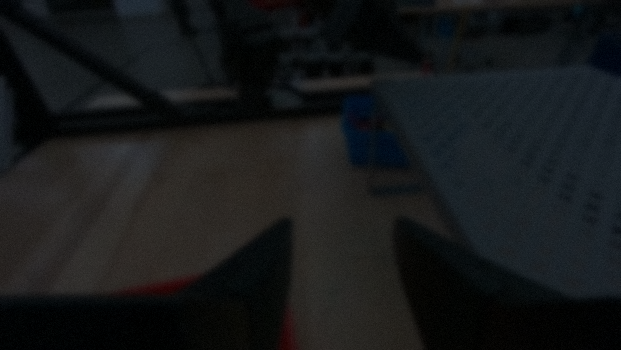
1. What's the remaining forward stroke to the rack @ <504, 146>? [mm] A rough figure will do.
96 millimetres.
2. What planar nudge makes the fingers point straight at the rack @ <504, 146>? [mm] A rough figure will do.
111 millimetres to the right, then 4 millimetres up.
